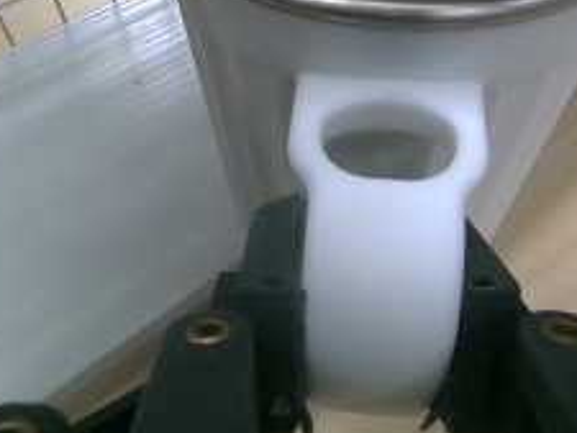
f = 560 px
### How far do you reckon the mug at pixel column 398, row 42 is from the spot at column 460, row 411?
5.4 cm

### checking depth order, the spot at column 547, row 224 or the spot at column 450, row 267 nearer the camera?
The spot at column 450, row 267

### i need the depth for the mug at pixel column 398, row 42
8.1 cm

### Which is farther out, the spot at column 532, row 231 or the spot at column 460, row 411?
The spot at column 532, row 231

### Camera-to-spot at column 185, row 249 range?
18.9 cm

